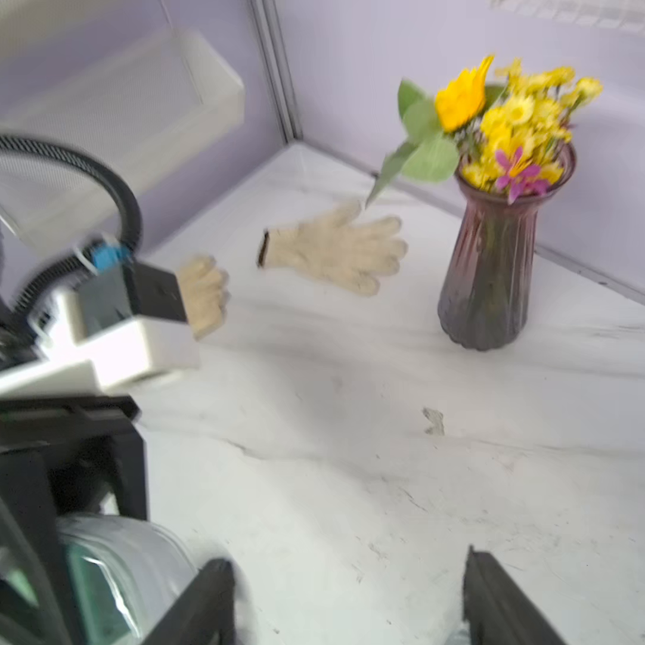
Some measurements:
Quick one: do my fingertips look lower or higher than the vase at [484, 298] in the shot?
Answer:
Lower
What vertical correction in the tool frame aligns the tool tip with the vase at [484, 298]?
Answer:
Down: 5.9 cm
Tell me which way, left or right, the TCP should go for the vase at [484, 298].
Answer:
Right
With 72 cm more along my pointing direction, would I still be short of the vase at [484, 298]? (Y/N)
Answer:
N
